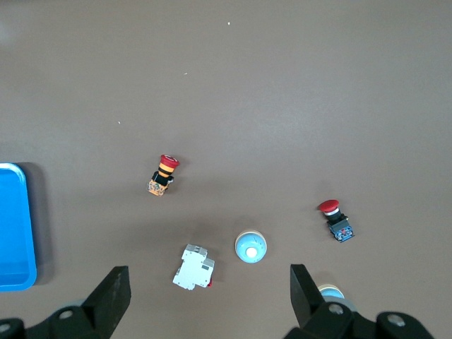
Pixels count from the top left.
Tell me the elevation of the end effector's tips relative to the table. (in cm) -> ~39.3 centimeters
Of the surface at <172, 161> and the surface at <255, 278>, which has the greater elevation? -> the surface at <172, 161>
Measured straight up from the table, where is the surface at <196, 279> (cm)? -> ~3.6 centimeters
